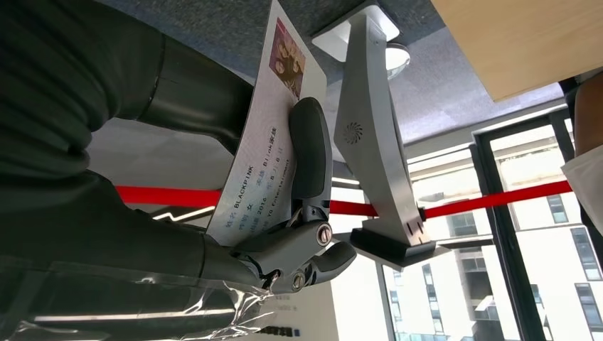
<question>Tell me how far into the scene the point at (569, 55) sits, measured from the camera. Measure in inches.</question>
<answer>15.1 inches</answer>
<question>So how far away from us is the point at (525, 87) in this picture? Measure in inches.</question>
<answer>18.0 inches</answer>
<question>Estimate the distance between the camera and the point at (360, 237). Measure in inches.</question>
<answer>43.7 inches</answer>
